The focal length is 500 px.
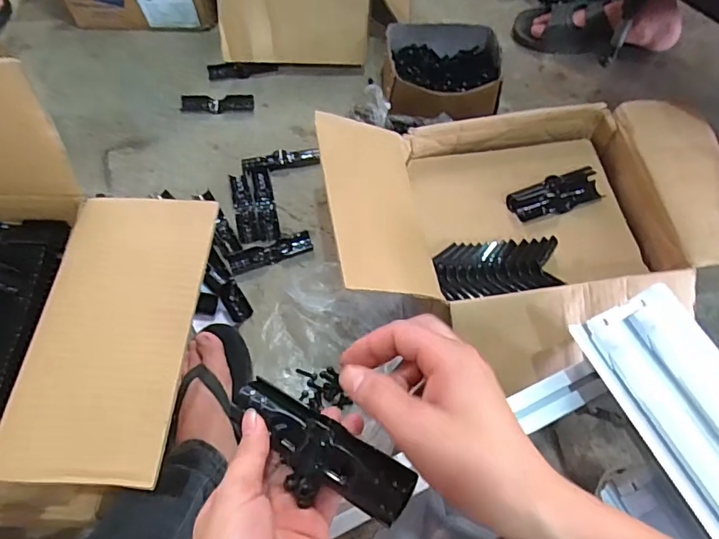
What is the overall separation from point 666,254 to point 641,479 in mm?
299

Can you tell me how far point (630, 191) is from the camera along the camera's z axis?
29.28 inches

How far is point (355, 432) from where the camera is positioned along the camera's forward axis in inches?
13.27

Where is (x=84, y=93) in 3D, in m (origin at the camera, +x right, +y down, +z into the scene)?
(-0.504, -0.323, 0.922)

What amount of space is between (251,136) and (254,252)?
232mm

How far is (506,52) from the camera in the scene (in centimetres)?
101.1

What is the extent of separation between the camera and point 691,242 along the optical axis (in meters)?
0.639

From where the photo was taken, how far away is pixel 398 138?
0.725m

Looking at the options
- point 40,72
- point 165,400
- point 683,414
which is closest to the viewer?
point 165,400

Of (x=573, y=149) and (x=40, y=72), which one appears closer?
(x=573, y=149)

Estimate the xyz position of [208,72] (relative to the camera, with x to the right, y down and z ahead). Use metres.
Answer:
(-0.288, -0.376, 0.961)

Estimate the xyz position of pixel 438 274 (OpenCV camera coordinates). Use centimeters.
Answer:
(10.1, 0.6, 64.3)

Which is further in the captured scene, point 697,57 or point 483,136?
point 697,57

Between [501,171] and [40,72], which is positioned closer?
[501,171]

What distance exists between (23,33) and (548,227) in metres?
1.073

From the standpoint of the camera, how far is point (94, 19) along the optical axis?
98.9 cm

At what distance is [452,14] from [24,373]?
100.1cm

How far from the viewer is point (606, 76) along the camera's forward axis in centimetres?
99.6

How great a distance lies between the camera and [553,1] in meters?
1.055

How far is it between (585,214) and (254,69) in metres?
0.662

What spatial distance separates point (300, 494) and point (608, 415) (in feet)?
1.259

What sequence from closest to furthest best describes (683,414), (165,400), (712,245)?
(165,400) → (683,414) → (712,245)

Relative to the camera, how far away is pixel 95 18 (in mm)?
987
